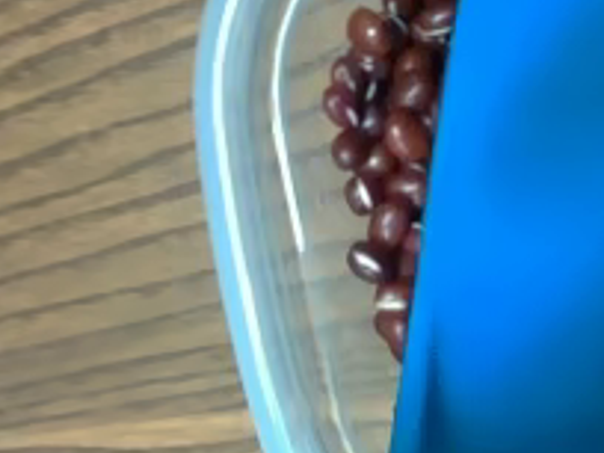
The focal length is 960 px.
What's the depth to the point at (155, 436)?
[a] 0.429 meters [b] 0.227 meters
b
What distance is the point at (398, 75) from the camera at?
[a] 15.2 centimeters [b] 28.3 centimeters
a
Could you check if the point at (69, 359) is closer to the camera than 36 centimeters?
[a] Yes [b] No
a
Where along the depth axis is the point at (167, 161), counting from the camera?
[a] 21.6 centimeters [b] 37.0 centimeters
a
